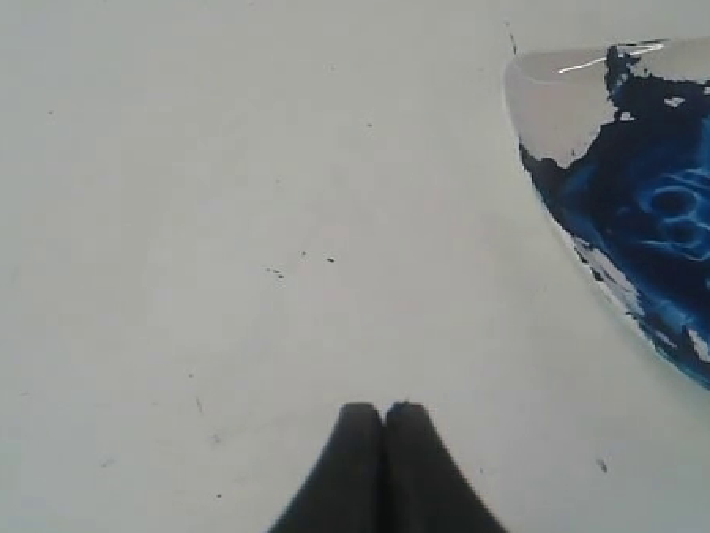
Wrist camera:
[request] TCP to the square white dish at <553, 78>, side/vertical/depth components?
[reply] 0.095m to the right, then 0.015m up, then 0.320m forward.
